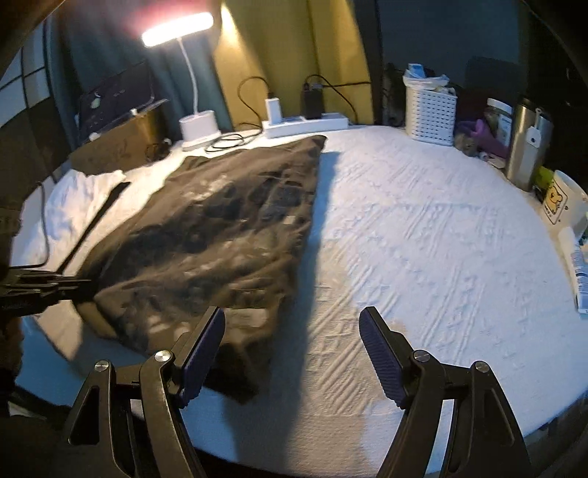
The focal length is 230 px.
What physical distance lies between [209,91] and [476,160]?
24.07 inches

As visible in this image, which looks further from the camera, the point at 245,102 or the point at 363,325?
the point at 245,102

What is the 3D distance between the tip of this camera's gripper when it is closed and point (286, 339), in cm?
3.3

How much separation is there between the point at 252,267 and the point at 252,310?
0.039 meters

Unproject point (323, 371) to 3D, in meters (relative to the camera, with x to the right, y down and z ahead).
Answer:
(0.021, 0.077, 0.132)

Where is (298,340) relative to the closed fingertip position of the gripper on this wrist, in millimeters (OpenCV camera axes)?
(4, 24, 20)

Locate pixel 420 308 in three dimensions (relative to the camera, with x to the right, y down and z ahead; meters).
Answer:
(0.098, 0.042, 0.150)

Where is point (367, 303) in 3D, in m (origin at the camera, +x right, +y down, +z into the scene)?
(0.057, 0.038, 0.161)

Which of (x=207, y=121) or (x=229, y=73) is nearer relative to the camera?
(x=229, y=73)

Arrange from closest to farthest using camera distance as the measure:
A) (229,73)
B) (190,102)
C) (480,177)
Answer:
(480,177) → (229,73) → (190,102)

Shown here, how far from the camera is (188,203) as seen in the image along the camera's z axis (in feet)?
0.694

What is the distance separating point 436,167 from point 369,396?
338 mm

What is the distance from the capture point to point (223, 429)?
10.8 centimetres

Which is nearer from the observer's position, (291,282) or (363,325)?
(363,325)

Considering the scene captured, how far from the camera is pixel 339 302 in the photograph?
0.166m

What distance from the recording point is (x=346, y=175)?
293 millimetres

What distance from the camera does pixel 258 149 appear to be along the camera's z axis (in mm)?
308

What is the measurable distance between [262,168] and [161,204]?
4.90 inches

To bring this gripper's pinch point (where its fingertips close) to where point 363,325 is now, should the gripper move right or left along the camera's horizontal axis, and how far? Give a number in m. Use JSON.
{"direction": "right", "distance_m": 0.036}

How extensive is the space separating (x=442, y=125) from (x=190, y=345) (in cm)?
51.3

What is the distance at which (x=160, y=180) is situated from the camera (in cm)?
37.1

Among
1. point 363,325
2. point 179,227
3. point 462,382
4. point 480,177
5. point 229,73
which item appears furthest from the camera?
point 229,73

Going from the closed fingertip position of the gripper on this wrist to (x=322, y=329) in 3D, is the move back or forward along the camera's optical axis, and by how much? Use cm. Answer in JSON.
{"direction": "forward", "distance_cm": 2.4}

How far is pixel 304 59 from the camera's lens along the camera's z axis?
1.195 ft

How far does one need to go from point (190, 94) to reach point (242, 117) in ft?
0.508

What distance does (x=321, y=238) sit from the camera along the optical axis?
0.214m

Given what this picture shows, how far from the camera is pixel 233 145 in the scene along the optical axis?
44.1 cm
